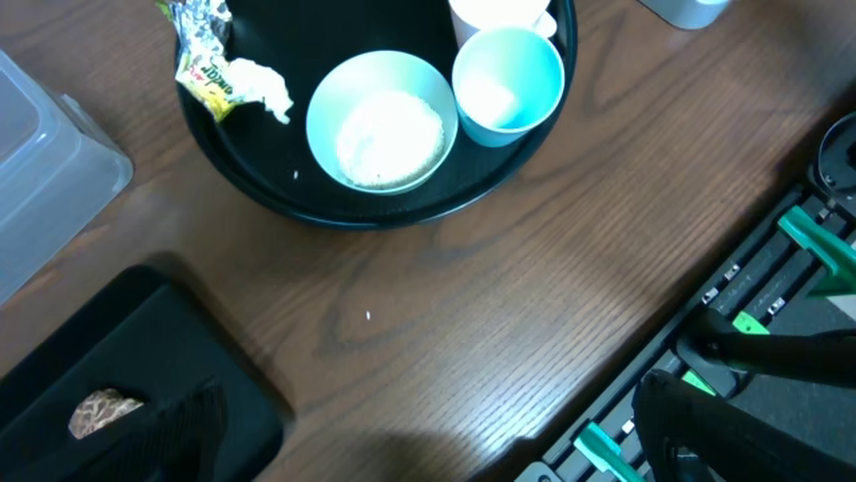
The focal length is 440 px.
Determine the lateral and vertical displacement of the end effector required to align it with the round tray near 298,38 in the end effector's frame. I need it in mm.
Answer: Left by 125mm; up by 65mm
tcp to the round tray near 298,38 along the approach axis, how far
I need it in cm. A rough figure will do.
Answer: 38cm
